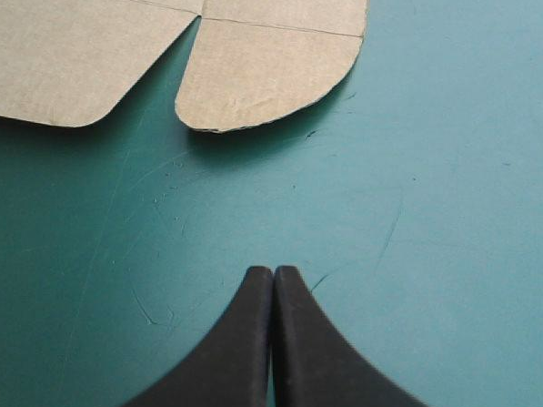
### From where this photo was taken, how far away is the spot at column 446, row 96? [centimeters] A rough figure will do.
About 23 cm.

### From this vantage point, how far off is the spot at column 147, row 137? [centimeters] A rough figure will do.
About 24 cm.

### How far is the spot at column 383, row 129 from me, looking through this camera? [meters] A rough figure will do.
About 0.23 m.

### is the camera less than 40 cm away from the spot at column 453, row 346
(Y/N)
Y.

